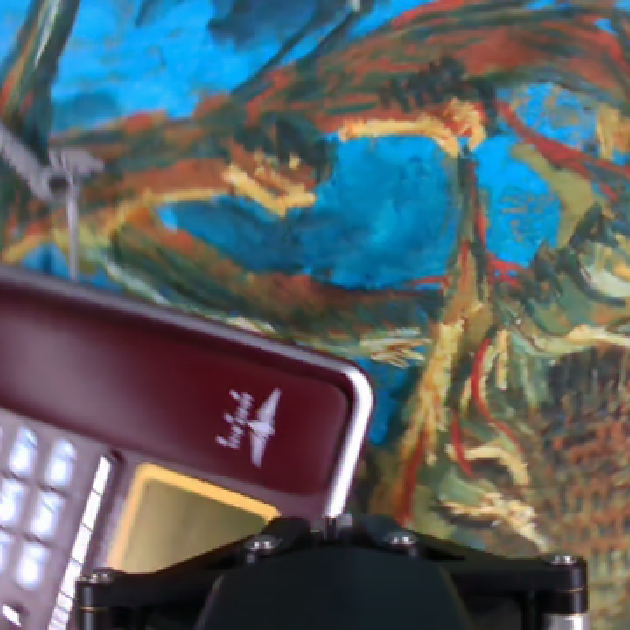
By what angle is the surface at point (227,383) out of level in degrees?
12 degrees.
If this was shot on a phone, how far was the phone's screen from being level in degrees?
2 degrees.
